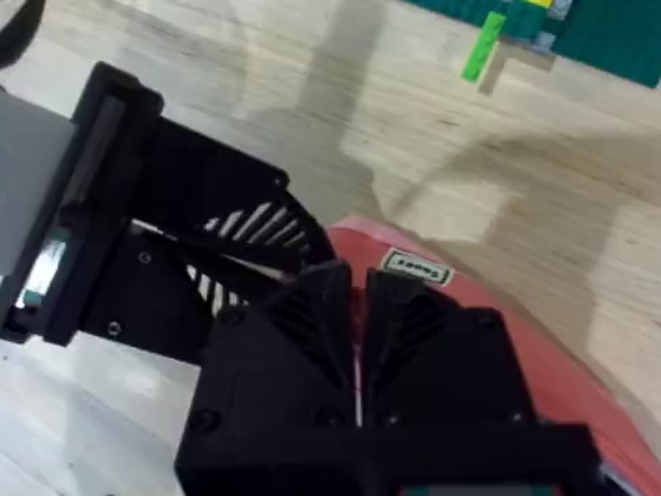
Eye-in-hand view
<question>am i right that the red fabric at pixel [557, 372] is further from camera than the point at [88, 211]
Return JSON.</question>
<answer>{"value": true}</answer>
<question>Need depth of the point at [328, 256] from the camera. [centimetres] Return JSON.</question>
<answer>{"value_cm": 22.8}</answer>
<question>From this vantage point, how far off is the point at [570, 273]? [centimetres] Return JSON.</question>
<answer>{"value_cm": 27.5}</answer>
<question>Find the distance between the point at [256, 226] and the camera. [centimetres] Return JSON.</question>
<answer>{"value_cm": 21.1}</answer>
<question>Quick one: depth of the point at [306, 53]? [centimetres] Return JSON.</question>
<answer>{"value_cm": 31.6}</answer>
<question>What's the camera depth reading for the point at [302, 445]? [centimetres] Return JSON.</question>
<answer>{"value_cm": 9.8}</answer>
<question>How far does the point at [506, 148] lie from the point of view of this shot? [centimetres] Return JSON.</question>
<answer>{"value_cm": 28.1}</answer>
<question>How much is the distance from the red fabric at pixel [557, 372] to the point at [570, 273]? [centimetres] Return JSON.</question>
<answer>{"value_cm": 6.8}</answer>
